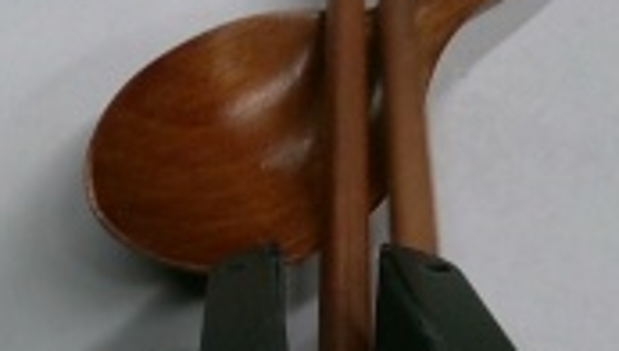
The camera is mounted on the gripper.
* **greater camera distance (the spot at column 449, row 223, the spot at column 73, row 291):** spot at column 449, row 223
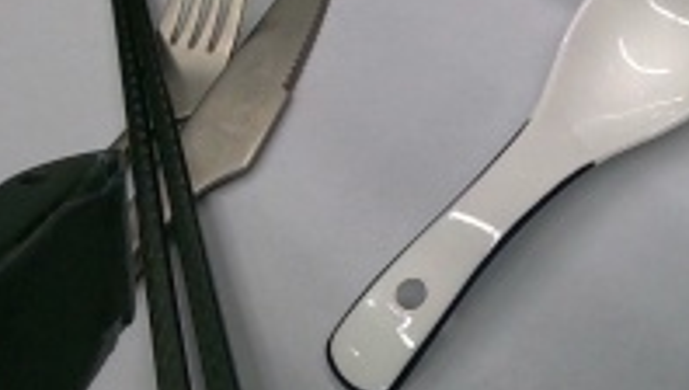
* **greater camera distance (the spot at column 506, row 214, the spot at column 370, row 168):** spot at column 370, row 168
